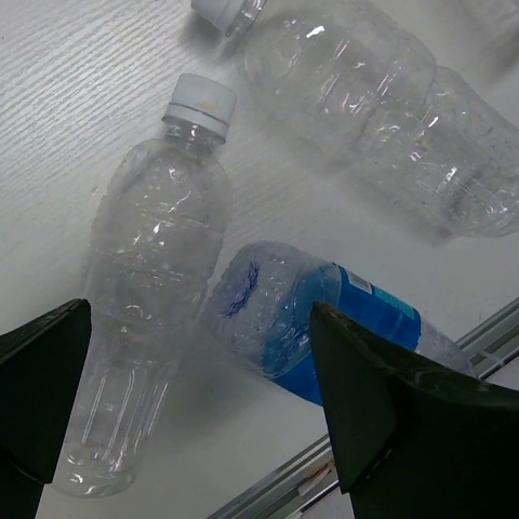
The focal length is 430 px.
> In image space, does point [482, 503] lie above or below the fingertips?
below
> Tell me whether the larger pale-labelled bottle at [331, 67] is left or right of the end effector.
right
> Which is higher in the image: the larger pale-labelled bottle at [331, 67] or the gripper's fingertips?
the larger pale-labelled bottle at [331, 67]
